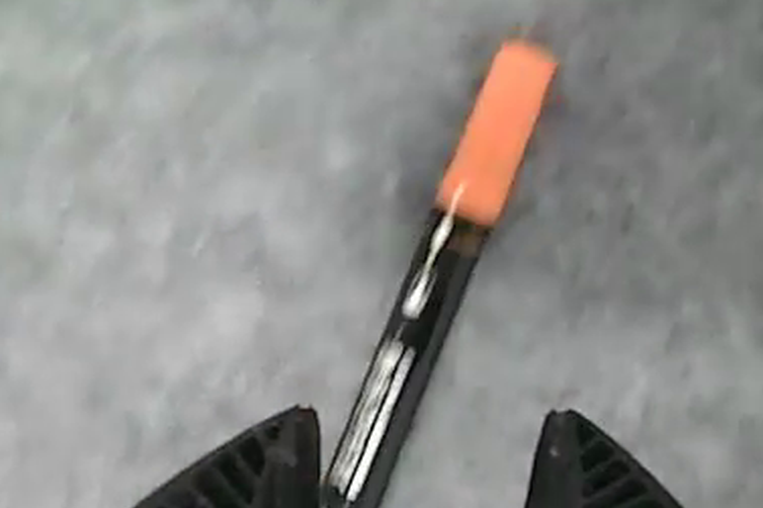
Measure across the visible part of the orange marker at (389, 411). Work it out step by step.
True size ≈ 1.0 cm
Edge pixels: (356, 398), (412, 420)
Apparent size = √((412 - 356)² + (420 - 398)²) = 60 px
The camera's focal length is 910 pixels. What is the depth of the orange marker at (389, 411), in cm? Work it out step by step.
Distance = focal length × true size / apparent size = 910 × 1.0 / 60 = 15.2 cm
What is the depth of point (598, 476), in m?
0.115
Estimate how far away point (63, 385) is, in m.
0.161
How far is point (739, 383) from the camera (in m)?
0.155
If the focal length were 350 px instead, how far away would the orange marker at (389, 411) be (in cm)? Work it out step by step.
Distance = focal length × true size / apparent size = 350 × 1.0 / 60 = 5.8 cm
